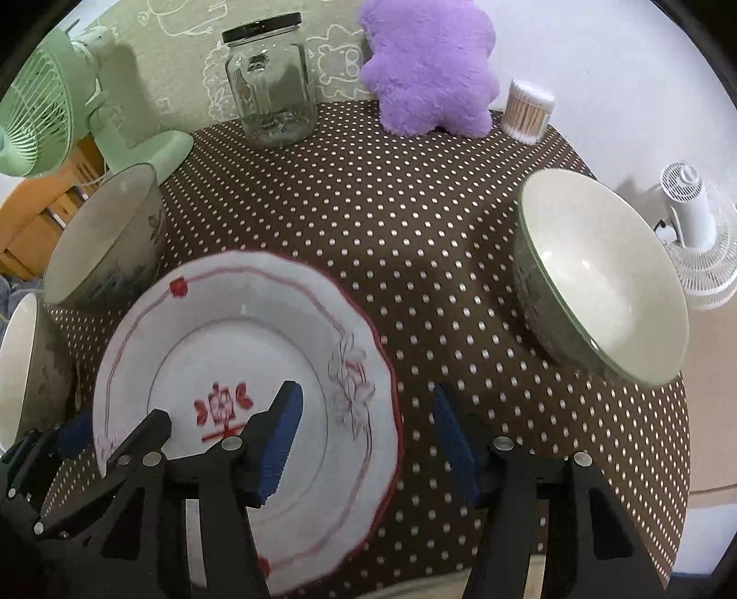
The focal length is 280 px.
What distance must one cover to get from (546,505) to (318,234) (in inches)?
8.65

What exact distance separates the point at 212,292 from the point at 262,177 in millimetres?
134

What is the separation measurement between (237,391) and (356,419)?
0.219 ft

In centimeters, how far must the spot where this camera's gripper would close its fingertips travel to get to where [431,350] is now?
4.3

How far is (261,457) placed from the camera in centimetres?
7.0

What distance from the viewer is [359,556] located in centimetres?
10.2

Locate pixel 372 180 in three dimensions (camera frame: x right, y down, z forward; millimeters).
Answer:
(5, -106, 208)

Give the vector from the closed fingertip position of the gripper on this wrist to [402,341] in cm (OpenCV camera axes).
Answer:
(1.9, -2.2, 2.2)

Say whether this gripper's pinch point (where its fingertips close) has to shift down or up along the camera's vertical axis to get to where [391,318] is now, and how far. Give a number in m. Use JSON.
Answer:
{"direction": "up", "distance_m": 0.035}

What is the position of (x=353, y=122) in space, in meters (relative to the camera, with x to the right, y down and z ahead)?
(-0.013, -0.207, 0.256)

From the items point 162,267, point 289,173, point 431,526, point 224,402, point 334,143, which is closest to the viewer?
point 431,526

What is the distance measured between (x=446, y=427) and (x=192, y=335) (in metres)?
0.142

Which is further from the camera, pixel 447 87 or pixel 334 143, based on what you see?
pixel 334 143

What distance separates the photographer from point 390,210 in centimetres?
19.3

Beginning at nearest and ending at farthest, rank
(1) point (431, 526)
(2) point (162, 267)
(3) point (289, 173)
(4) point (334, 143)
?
(1) point (431, 526) → (2) point (162, 267) → (3) point (289, 173) → (4) point (334, 143)

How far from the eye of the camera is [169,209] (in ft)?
0.694

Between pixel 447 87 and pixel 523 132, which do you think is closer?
pixel 447 87

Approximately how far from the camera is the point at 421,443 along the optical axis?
128 millimetres

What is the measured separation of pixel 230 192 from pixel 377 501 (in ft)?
0.816

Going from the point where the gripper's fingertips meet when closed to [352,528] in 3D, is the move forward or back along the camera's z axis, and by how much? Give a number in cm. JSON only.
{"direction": "back", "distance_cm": 4.6}

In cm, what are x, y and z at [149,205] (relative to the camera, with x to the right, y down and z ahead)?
(-13.0, -6.6, 12.5)

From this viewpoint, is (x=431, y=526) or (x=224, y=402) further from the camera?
(x=224, y=402)

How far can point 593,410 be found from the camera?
0.412ft

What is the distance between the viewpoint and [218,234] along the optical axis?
19.0 cm

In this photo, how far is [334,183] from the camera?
0.208 meters

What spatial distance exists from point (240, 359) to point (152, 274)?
0.328ft

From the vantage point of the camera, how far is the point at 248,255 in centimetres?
14.0
